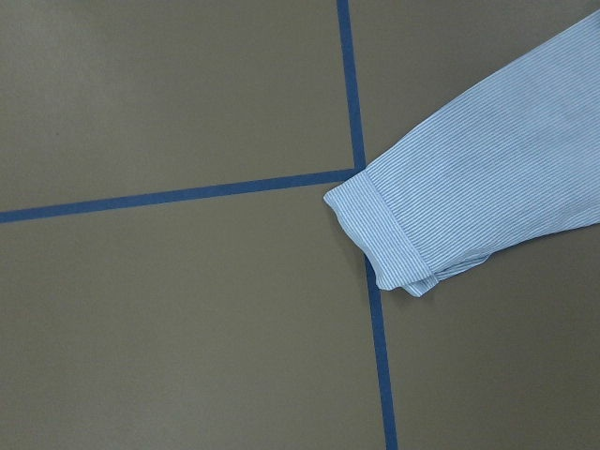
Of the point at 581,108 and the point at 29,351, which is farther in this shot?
the point at 29,351

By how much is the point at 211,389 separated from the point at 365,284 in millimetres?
163

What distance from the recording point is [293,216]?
381 millimetres

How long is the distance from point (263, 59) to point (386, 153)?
0.14 m

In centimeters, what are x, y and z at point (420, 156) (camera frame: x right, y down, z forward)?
(10.2, -6.1, 37.0)

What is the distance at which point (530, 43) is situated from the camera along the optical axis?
37.0 cm

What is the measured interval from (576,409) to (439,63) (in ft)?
1.03

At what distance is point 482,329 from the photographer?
370 millimetres

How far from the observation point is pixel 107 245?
1.285ft

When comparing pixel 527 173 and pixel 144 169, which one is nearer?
pixel 527 173

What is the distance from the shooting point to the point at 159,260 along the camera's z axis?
38.8 cm

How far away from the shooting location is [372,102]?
37.8 cm

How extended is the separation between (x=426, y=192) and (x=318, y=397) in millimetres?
198

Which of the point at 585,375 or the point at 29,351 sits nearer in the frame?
the point at 585,375

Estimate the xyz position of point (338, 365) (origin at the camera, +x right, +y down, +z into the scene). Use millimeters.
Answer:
(33, 119, 377)

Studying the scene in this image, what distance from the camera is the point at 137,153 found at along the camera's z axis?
391 millimetres

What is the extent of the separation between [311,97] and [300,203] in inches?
3.70

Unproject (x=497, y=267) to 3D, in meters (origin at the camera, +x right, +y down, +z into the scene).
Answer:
(0.167, 0.034, 0.370)

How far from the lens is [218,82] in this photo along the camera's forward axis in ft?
1.27

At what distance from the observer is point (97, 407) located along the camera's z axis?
390 millimetres

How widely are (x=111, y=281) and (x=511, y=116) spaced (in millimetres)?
376
